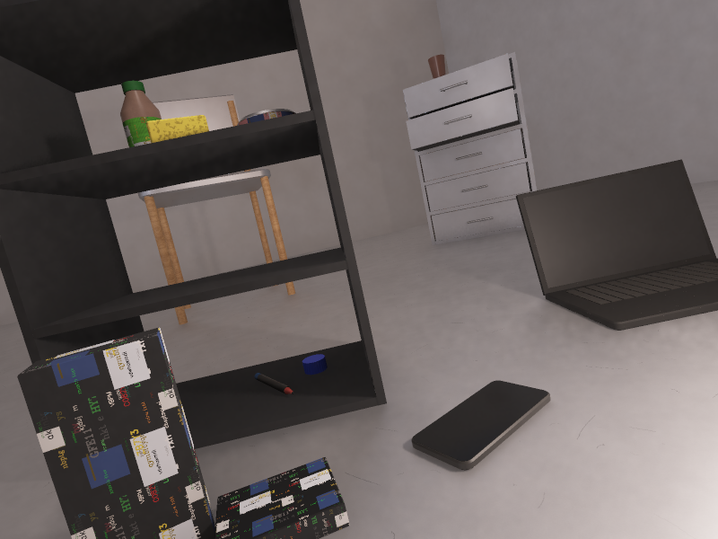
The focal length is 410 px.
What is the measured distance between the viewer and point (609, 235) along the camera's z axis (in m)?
0.786

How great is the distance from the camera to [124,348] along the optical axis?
0.973 ft

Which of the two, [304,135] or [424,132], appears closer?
[304,135]

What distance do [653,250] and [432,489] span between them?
0.700 m

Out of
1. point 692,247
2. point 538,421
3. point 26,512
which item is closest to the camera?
point 538,421

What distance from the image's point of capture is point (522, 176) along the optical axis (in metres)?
1.881

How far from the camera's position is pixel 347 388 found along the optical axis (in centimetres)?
54.4

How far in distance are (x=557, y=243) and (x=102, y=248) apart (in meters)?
0.795

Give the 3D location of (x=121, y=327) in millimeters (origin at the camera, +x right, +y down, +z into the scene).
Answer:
(-372, 91, 643)

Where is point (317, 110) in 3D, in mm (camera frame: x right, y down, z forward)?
(-46, -176, 456)

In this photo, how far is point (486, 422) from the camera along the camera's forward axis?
1.311 ft

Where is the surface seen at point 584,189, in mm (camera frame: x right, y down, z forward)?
(441, -155, 802)

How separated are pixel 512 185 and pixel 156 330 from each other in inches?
73.07

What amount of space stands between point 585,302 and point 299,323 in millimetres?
629

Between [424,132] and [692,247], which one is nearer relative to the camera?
[692,247]

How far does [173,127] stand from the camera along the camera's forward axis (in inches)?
19.64

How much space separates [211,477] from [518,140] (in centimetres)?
185.9

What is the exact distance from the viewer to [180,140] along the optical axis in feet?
1.477

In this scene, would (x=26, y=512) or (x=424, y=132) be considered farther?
(x=424, y=132)

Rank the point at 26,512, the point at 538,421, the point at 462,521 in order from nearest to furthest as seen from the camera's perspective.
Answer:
the point at 462,521
the point at 538,421
the point at 26,512

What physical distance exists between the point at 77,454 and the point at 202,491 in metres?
0.093

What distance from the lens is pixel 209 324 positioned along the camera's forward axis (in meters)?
1.265

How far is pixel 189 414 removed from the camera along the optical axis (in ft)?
1.874
